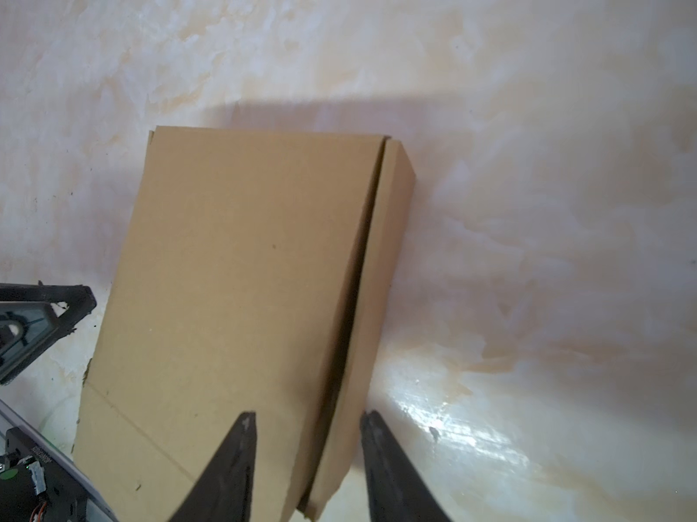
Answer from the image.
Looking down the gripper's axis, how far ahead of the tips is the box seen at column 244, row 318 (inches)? 1.9 inches
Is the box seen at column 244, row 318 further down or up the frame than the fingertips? up
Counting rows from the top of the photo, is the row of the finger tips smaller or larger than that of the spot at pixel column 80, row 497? smaller
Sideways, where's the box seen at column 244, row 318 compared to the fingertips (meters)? 0.027 meters to the left
